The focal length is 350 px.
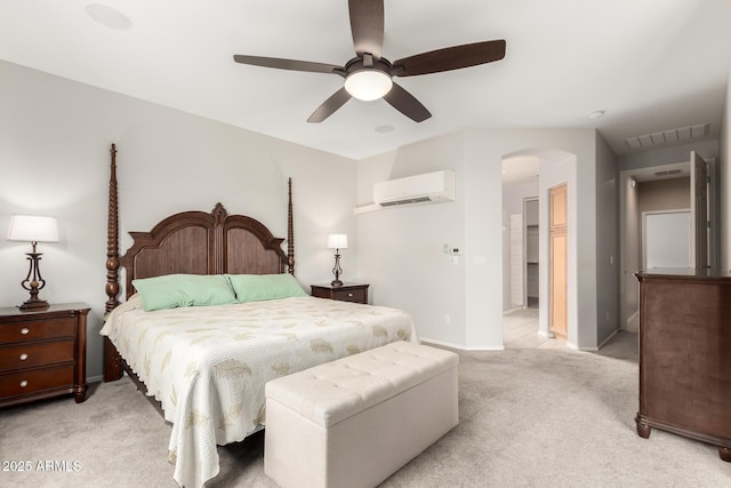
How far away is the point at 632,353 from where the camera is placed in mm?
4008

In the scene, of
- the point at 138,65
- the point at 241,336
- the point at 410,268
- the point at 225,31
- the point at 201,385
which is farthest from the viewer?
the point at 410,268

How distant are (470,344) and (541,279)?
1.62 m

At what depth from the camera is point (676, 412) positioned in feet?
6.93

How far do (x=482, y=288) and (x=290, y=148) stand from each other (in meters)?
3.01

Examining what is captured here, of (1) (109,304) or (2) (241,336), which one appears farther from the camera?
(1) (109,304)

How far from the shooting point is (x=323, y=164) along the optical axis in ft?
16.7

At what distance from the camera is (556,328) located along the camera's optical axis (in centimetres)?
470

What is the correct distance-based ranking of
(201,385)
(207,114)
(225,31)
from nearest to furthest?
(201,385) < (225,31) < (207,114)

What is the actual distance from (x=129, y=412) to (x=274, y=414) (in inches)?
60.1

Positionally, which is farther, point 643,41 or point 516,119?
point 516,119

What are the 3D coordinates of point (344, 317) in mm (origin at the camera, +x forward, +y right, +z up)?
(2623, -157, -542)

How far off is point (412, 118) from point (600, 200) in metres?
2.91

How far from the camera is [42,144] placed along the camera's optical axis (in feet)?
9.71

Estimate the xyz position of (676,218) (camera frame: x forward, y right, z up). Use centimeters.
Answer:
(741, 652, 53)

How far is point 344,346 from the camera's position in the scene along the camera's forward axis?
231 centimetres

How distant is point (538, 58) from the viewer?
2668 mm

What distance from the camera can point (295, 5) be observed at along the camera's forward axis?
83.5 inches

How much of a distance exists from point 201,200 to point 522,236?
6017mm

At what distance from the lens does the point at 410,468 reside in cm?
186

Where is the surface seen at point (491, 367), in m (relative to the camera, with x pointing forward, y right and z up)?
(3.50, 1.25, -1.22)

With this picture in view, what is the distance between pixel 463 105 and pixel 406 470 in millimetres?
3153

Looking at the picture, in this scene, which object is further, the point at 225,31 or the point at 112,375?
the point at 112,375
